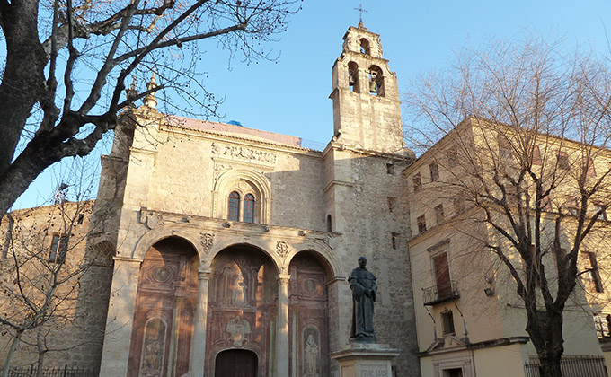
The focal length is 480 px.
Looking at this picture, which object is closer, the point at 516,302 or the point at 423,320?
the point at 516,302

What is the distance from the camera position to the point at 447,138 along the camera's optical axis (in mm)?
13711

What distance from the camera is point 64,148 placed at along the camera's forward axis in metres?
5.29

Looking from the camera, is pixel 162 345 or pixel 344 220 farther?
pixel 344 220

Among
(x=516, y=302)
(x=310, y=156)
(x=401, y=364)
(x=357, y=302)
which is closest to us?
(x=357, y=302)

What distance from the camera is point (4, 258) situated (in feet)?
62.2

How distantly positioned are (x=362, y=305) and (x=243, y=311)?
8844mm

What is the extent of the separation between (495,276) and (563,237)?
3.76m

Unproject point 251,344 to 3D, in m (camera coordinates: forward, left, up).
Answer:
(18.52, 2.12, -6.07)

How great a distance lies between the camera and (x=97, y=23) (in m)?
6.97

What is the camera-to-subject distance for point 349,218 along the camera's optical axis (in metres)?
20.7

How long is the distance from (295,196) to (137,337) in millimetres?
8829

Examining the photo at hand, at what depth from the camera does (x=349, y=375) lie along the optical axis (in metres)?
10.5

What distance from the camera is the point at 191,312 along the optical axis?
18.2 meters

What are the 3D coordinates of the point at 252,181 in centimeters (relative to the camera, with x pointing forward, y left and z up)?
(2139, 236, 30)

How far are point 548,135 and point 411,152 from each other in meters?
12.1

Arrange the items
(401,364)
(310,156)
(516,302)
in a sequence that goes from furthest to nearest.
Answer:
(310,156) → (401,364) → (516,302)

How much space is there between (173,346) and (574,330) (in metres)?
13.8

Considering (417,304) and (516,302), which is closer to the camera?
(516,302)

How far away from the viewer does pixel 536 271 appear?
1120 cm

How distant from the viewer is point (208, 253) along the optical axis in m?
17.9

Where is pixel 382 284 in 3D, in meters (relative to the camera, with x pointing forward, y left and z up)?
(20.02, -3.23, -4.03)

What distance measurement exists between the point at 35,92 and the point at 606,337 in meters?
18.1
